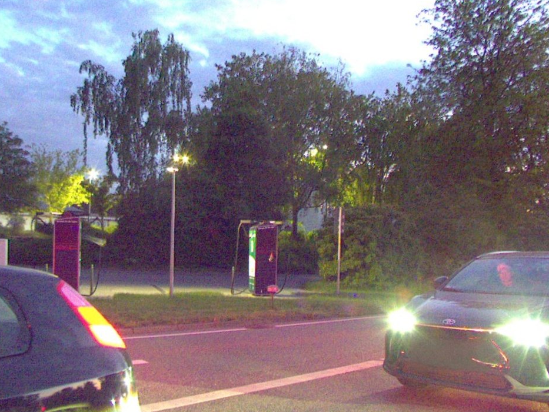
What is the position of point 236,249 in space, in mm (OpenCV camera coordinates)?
(-2470, 2644, 37037)

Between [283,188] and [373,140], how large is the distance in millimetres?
22540

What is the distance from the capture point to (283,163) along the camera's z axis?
1608 inches

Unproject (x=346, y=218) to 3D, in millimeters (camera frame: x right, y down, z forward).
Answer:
(3017, 548, 25775)

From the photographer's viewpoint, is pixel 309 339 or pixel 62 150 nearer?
pixel 309 339

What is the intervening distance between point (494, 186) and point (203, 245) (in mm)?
16701

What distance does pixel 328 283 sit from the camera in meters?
23.8

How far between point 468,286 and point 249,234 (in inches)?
468

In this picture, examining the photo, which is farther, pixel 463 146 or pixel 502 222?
pixel 463 146

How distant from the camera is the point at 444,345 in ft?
19.7

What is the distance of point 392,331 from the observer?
675 cm

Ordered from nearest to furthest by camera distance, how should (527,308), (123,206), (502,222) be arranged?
(527,308) < (502,222) < (123,206)

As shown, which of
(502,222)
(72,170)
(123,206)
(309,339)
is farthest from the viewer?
(72,170)

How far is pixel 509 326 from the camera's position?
5.82 m

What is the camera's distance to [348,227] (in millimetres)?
24001

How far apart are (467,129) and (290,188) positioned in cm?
1154

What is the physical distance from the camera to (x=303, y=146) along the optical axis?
4540 cm

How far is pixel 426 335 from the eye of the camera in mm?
6212

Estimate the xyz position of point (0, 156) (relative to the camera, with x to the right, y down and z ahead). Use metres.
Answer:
(-21.95, -3.96, 44.69)

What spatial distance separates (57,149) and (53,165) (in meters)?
2.21

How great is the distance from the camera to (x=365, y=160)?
65.7 m

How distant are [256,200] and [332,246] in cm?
1883

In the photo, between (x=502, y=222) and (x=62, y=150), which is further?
(x=62, y=150)
